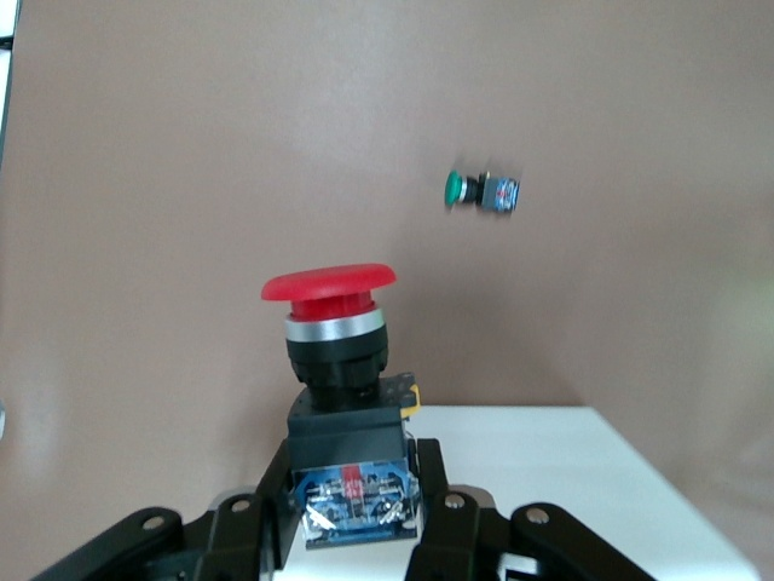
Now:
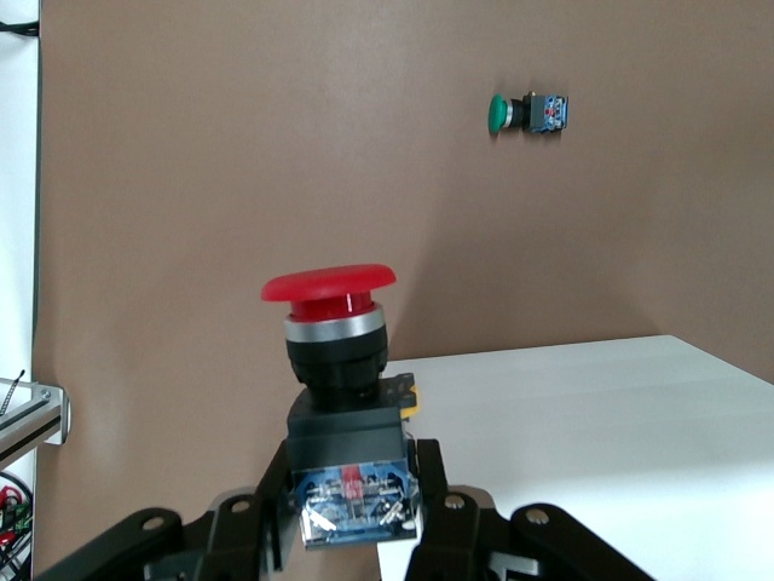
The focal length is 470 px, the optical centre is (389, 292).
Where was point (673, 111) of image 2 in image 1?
[615, 205]
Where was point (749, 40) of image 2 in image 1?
[687, 151]
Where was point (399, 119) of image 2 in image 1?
[361, 179]
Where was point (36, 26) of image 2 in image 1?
[11, 41]
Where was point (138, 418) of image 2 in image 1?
[74, 432]
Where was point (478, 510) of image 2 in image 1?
on the gripper
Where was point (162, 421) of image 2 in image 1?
[98, 438]
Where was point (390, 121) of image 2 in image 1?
[351, 180]
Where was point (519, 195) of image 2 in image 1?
[467, 264]
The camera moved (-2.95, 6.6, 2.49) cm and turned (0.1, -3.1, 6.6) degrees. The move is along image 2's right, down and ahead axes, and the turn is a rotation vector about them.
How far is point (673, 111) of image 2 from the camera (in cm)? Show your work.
Same point in image 1: (615, 205)
Lens distortion: small
With the camera's turn undone = (615, 205) rotated by (-0.1, 3.1, -6.6) degrees = (635, 176)
Parallax in y = 176 - 111 = 65 px
Pixels from centre = 176 - 292 = -116 px
Depth = (focal length * move down - pixels from centre * move ahead) / parallax = (470 * 6.6 - (-116) * 2.49) / 65 = (3102 - (-288.84)) / 65 = 3390.84 / 65 = 52.2 cm
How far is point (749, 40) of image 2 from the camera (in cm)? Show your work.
Same point in image 1: (687, 151)
Lens distortion: small
With the camera's turn undone = (687, 151) rotated by (-0.1, 3.1, -6.6) degrees = (705, 111)
Parallax in y = 111 - 40 = 71 px
Pixels from centre = 111 - 292 = -181 px
Depth = (focal length * move down - pixels from centre * move ahead) / parallax = (470 * 6.6 - (-181) * 2.49) / 71 = (3102 - (-450.69)) / 71 = 3552.69 / 71 = 50.0 cm
